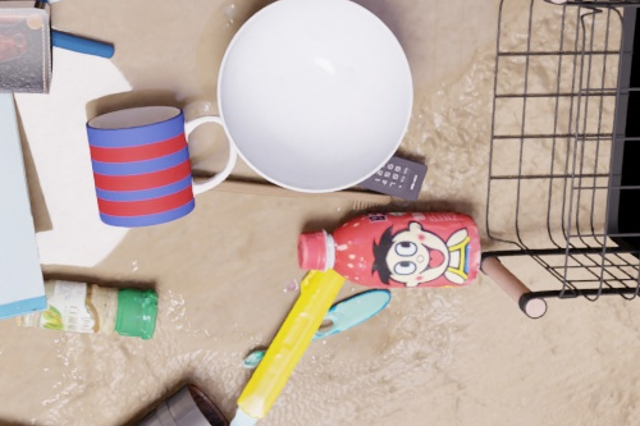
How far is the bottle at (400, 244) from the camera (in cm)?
93.2
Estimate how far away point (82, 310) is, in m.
0.914
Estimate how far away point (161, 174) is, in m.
0.857
